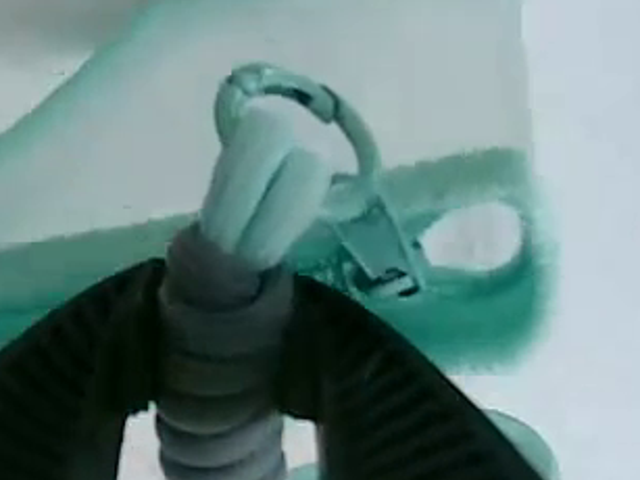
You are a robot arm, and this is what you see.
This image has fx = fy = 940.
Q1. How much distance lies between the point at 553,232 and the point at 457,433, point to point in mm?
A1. 302 millimetres

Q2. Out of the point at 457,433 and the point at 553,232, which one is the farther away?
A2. the point at 553,232

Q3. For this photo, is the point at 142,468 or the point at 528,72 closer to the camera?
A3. the point at 142,468

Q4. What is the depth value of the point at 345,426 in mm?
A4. 104 millimetres

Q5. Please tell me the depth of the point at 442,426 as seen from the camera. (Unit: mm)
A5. 104 millimetres

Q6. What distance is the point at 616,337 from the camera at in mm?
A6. 411 millimetres

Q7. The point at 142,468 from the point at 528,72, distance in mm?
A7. 214 millimetres

